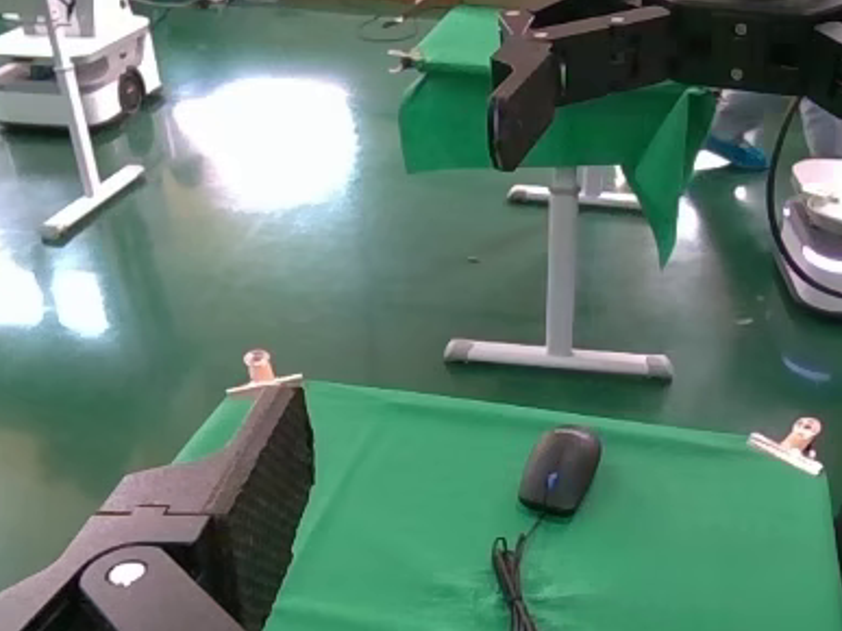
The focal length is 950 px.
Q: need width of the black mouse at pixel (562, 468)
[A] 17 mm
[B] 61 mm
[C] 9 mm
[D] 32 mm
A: B
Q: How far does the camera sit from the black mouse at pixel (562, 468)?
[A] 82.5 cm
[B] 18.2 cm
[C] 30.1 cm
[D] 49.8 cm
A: A
